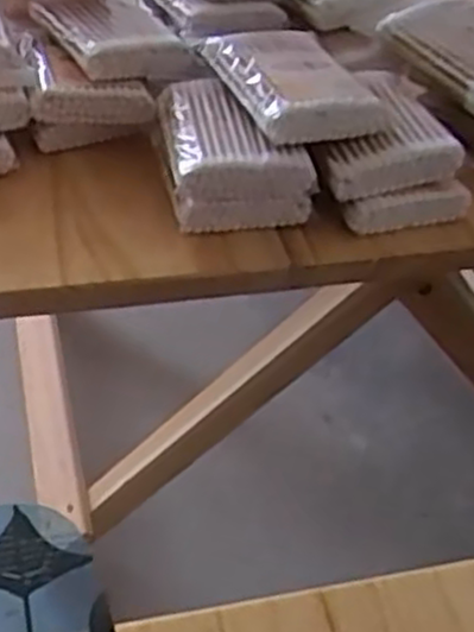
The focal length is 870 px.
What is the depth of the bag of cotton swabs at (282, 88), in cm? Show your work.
Edges: (199, 45), (389, 122)
Physical span: about 8.7 cm
Span in the image = sqrt((389 - 199)^2 + (122 - 45)^2) = 205 px
Depth = focal length * physical span / span in the image = 870 * 8.7 / 205 = 36.9 cm
